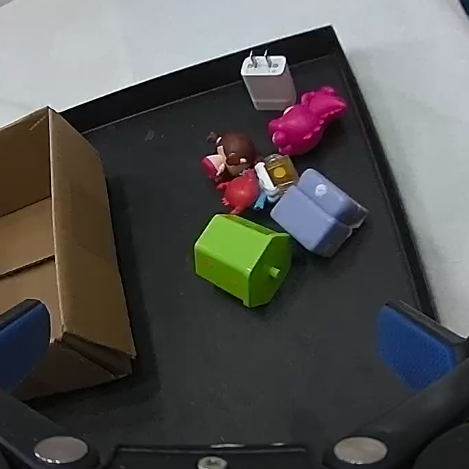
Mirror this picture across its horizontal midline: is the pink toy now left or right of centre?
right
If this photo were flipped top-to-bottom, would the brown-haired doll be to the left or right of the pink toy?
left
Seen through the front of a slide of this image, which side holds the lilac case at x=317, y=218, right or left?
right
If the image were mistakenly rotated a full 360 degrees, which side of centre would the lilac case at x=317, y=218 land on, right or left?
right
